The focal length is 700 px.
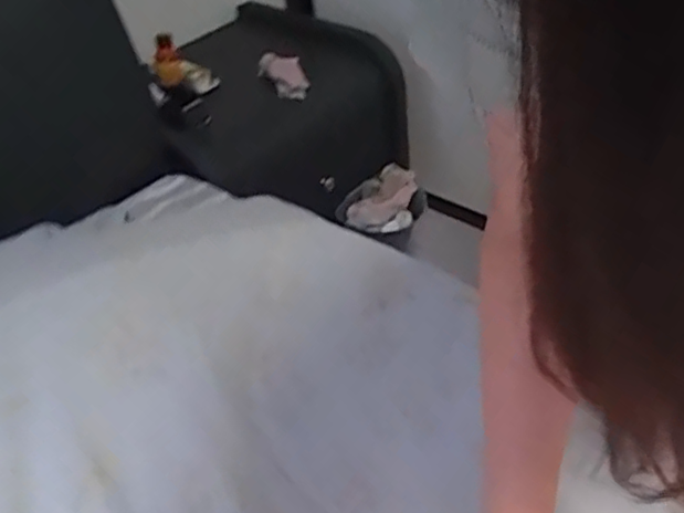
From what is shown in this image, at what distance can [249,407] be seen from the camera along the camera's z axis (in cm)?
58.9

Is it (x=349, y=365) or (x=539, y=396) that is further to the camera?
(x=349, y=365)

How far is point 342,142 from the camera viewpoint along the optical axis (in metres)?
1.283

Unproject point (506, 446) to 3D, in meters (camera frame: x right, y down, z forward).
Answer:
(0.099, 0.114, 0.417)

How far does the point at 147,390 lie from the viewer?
0.569 meters

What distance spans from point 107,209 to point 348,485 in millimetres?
545

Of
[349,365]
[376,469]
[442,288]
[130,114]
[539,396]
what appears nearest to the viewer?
[539,396]

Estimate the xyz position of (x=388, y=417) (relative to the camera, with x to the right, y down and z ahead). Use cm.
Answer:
(4.0, 13.8, 60.0)

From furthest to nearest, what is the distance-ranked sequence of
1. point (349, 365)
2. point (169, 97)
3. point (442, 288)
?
1. point (169, 97)
2. point (442, 288)
3. point (349, 365)

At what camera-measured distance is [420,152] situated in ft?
4.709

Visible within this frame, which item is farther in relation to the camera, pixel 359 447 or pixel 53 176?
pixel 53 176

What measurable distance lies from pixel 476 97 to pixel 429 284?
2.550 feet

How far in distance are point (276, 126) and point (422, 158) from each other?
33.3cm

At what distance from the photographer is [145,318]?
649 mm

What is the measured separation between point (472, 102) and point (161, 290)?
0.910 metres

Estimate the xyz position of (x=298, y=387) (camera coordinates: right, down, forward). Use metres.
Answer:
(-0.038, 0.115, 0.618)

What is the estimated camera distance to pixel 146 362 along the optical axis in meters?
0.590

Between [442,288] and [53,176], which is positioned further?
[53,176]

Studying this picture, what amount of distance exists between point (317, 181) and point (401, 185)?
0.201 metres

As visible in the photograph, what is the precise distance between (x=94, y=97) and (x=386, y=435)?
1.123m

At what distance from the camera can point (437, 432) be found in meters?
0.582

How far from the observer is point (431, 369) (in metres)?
0.644

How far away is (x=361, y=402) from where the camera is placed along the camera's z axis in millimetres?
610
